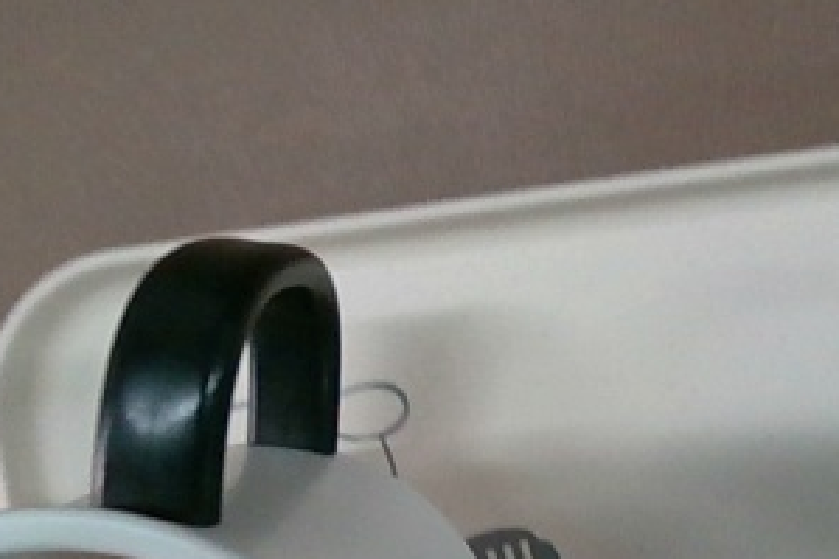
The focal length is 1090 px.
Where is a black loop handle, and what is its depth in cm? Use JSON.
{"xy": [223, 296], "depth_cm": 13.8}
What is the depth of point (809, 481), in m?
0.237
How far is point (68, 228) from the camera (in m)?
0.243
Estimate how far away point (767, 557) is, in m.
0.238
